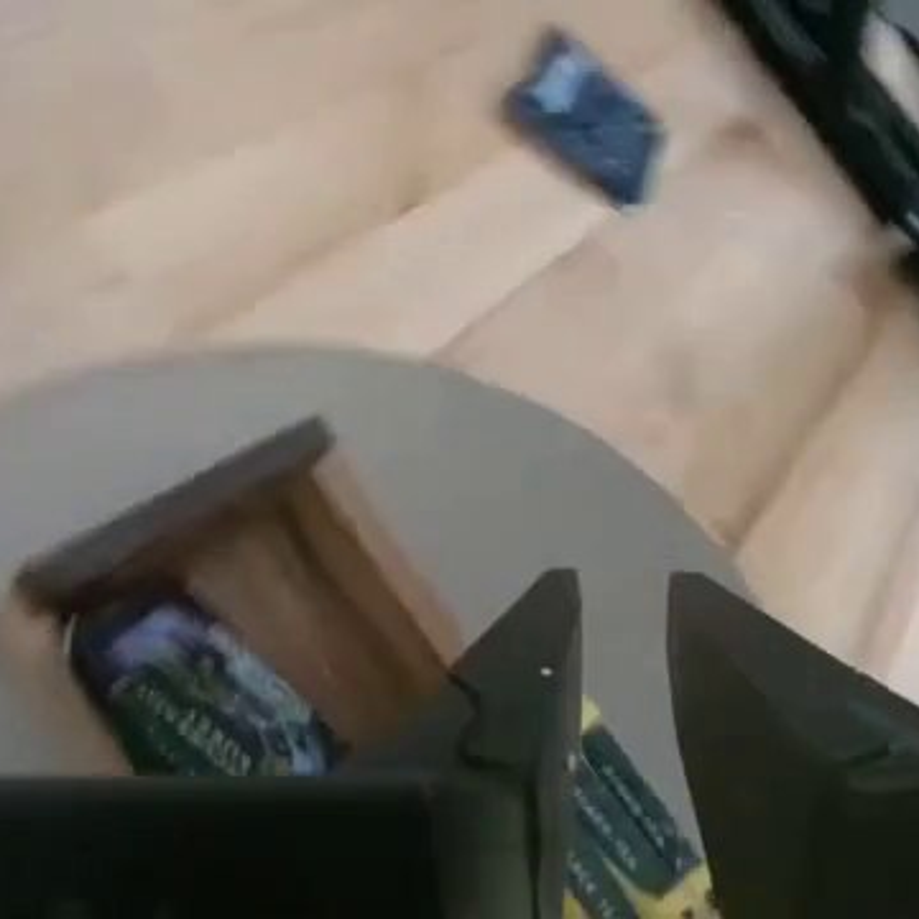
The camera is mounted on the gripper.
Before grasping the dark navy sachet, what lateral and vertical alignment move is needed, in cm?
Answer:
0.2 to the left / 7.4 up
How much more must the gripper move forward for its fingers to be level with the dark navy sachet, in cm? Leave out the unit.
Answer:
29.9
